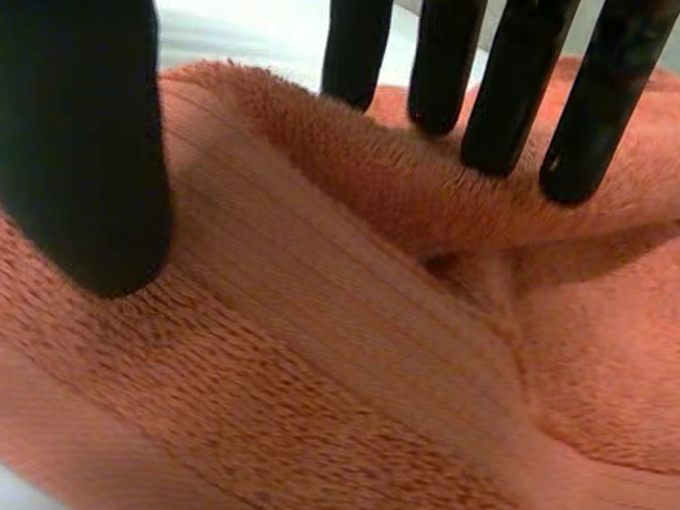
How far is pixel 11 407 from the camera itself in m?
0.105

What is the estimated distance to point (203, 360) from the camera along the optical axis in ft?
0.358

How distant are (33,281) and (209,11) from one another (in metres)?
0.334

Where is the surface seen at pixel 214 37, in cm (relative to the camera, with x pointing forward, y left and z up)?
(34.6, 7.2, 12.5)

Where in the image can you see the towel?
(381, 377)

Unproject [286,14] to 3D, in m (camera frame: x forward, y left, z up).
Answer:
(0.470, 0.042, 0.189)

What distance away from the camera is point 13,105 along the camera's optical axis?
66 mm

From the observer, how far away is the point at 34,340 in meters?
0.107

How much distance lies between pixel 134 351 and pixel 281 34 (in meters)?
0.336

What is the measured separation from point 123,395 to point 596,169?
10.2cm

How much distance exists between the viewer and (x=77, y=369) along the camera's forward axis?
0.350 ft

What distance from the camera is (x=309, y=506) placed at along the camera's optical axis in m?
0.105

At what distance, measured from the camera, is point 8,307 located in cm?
10.8

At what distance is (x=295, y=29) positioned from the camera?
431mm
